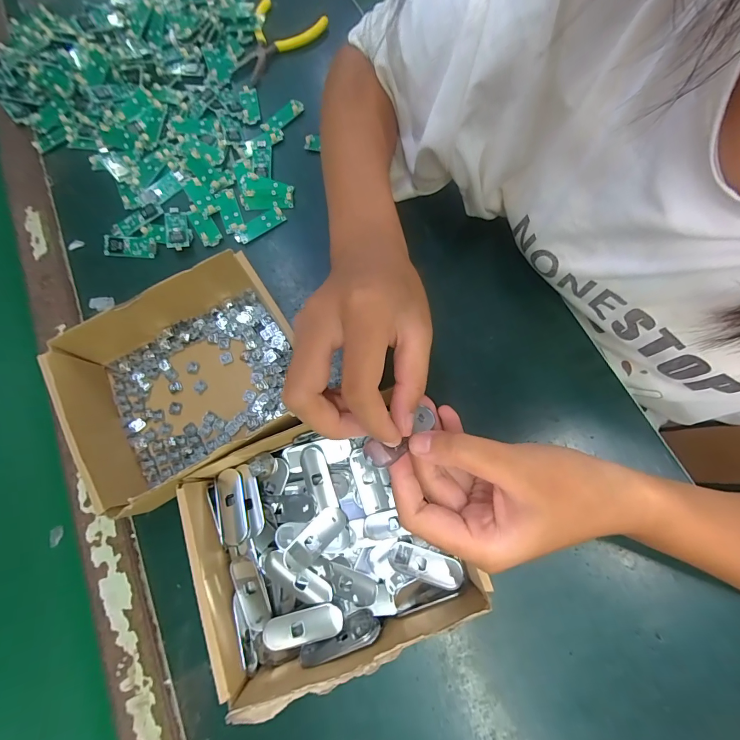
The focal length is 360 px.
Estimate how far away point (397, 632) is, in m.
0.221
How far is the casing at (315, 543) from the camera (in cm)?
24.7
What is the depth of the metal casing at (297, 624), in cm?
23.2
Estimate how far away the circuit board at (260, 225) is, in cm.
35.2
